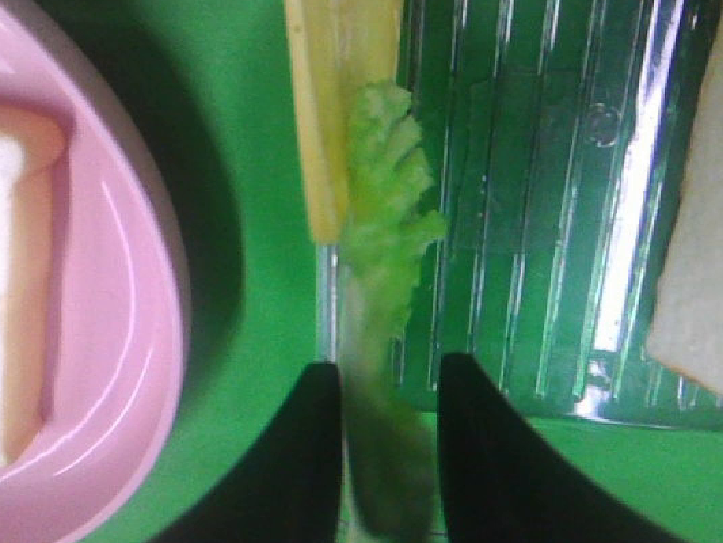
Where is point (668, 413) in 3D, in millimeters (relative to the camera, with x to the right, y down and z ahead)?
(95, 44, 211)

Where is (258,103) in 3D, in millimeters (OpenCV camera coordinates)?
(-28, -45, 182)

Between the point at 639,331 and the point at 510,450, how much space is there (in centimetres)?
12.9

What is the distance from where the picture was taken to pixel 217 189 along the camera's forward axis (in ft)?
0.635

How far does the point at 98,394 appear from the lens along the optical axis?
22.0cm

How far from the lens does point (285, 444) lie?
90mm

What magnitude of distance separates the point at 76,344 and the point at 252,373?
0.055 m

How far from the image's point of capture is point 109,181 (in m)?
0.187

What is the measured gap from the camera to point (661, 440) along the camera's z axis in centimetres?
21.6

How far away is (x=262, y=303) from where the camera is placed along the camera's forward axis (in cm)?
20.9

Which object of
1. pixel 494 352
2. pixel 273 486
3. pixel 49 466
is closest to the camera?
pixel 273 486

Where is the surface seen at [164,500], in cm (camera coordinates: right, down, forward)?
(-6.9, 8.0, 24.6)

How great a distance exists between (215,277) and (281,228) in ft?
0.088

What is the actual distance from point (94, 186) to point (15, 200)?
0.020 m

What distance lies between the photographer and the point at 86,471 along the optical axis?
222mm

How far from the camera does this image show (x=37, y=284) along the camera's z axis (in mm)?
194

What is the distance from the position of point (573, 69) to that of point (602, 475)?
0.132m

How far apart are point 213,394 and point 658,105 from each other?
6.24 inches

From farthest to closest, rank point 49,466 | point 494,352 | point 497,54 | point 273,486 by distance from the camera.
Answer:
1. point 49,466
2. point 494,352
3. point 497,54
4. point 273,486

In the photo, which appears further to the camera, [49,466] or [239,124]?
[49,466]

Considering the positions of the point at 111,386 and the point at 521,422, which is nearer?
the point at 521,422

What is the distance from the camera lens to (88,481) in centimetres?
22.0

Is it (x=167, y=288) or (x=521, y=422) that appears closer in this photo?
(x=521, y=422)
